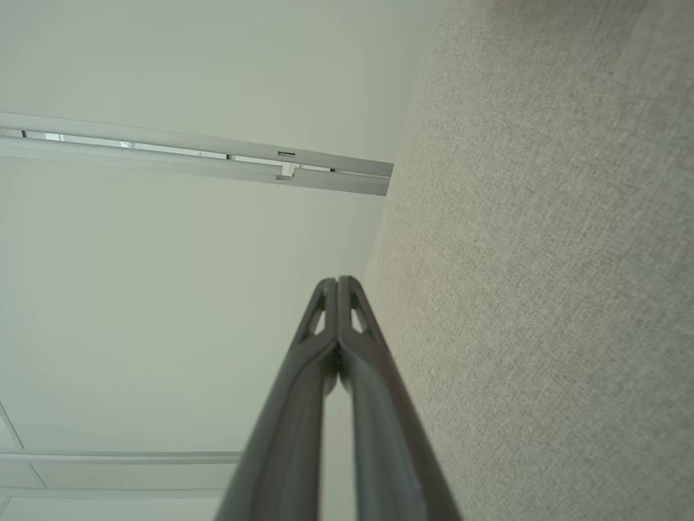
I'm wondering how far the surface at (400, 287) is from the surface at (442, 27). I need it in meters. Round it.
0.25m.

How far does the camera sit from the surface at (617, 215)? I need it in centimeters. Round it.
15cm.

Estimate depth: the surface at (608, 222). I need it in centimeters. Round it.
15cm.

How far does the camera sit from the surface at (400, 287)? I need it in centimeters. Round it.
36cm.

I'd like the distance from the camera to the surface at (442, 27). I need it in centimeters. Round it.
33cm.

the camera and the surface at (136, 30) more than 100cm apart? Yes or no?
No.

